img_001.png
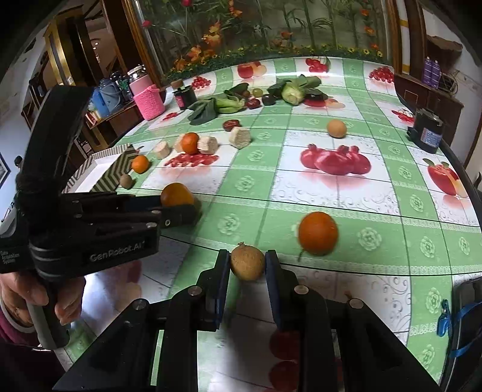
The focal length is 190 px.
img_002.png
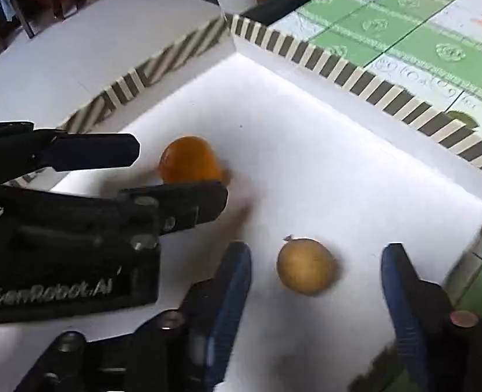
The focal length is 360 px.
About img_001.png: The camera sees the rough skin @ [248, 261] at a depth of one hundred six millimetres.
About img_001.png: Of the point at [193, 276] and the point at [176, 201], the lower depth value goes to the point at [193, 276].
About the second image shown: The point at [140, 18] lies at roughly two thousand one hundred seventy-nine millimetres from the camera.
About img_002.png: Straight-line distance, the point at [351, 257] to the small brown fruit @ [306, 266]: twenty-eight millimetres.
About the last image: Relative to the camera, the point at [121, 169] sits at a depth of two hundred twenty-seven millimetres.
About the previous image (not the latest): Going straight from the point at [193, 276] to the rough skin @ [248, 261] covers sixty-two millimetres.
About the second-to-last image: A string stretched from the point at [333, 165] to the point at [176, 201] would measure one hundred seventy-two millimetres.
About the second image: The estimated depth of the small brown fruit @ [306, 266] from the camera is one hundred thirty-nine millimetres.
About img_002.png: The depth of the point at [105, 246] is eighty-seven millimetres.
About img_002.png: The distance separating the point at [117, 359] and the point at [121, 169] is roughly one hundred sixty-six millimetres.
